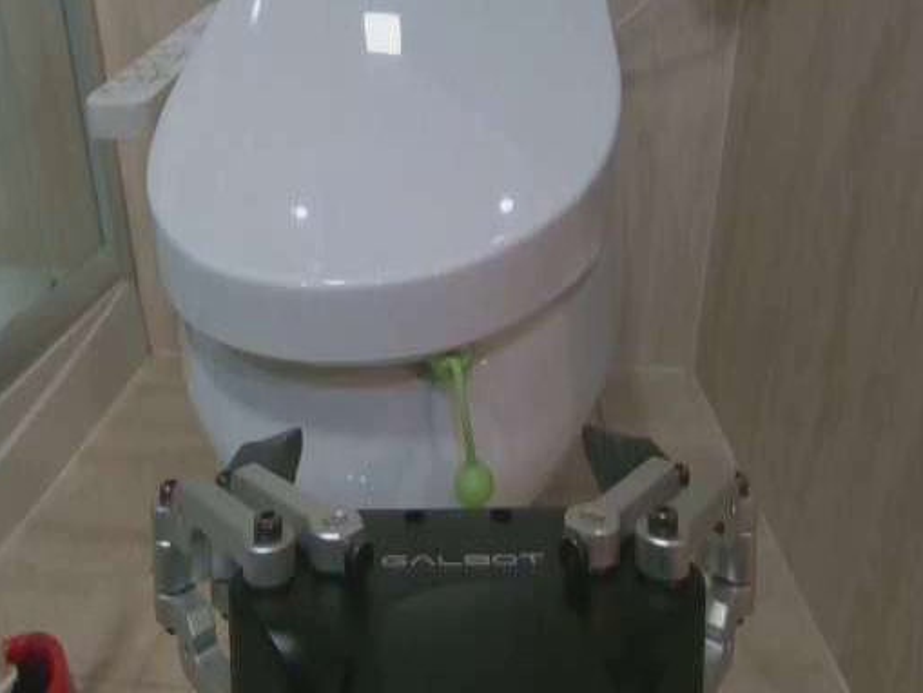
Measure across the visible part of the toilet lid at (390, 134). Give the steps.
Physical size ~ 31.9 cm
Edges: (152, 144), (614, 125)
Size in the image = sqrt((614 - 152)**2 + (144 - 125)**2) = 462 px
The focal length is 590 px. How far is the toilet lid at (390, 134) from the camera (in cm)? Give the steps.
Distance from the camera = focal length * physical size / size in the image = 590 * 31.9 / 462 = 40.7 cm
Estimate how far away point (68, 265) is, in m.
0.970
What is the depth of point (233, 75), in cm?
46.9
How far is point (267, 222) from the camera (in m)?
0.321
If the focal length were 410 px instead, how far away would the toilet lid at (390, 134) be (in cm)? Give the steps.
Distance from the camera = focal length * physical size / size in the image = 410 * 31.9 / 462 = 28.3 cm
